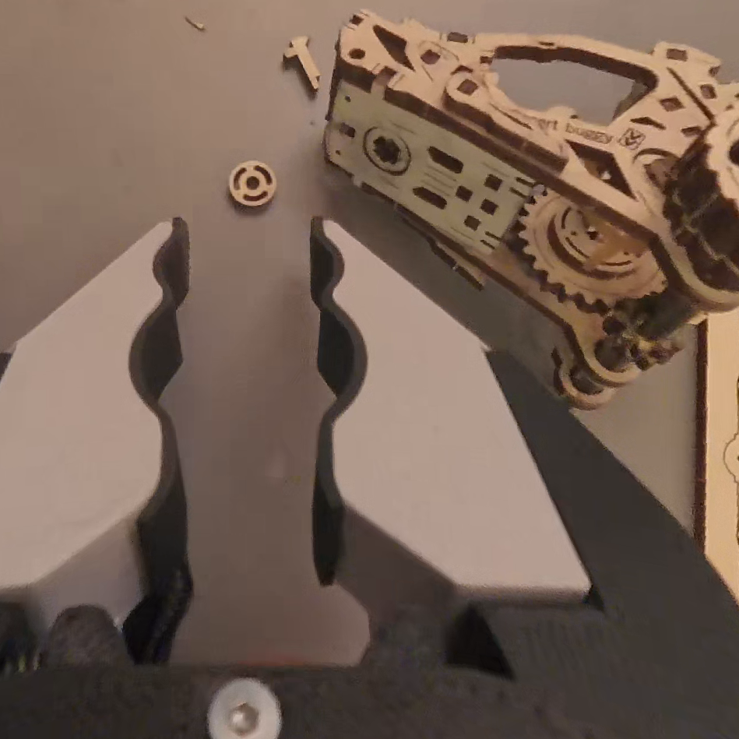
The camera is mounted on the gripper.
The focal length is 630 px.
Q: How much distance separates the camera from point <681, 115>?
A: 13.3 cm
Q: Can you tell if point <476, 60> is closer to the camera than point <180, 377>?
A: yep
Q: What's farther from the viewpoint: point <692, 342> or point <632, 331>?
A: point <692, 342>
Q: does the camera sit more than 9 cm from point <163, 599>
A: yep
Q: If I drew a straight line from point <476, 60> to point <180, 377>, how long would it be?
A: 10.2 cm
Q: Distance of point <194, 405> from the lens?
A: 15.7 cm
